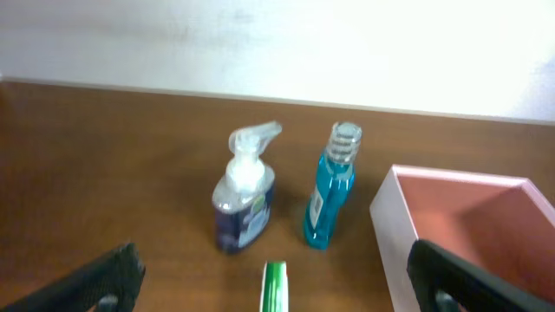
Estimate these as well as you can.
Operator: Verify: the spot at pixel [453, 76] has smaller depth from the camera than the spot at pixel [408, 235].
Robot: no
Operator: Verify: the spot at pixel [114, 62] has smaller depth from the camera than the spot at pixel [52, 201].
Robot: no
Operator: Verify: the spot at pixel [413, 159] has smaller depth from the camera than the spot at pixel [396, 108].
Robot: yes
